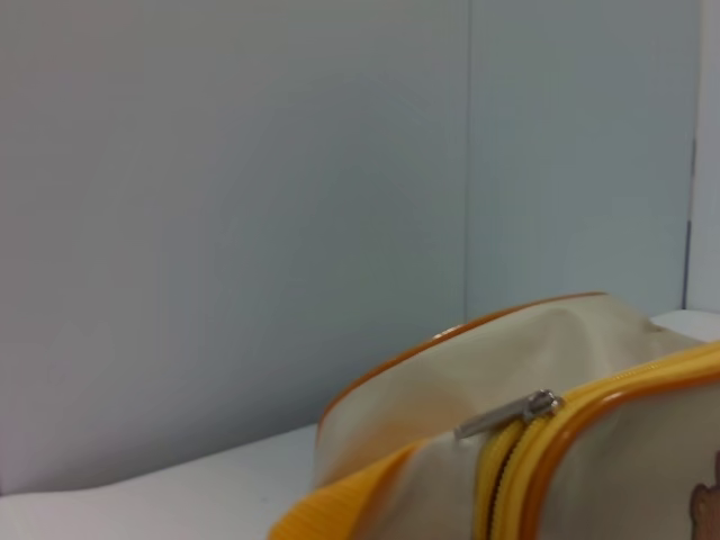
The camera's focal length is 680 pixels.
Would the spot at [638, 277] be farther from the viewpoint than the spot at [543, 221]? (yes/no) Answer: yes
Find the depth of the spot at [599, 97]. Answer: 705 mm
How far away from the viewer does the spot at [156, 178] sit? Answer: 447 mm
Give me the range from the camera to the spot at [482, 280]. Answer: 640 mm
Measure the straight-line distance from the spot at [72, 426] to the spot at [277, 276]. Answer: 171 mm
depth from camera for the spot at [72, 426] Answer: 449 mm
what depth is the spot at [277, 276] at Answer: 511 mm
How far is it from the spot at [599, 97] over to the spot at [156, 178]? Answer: 472 mm
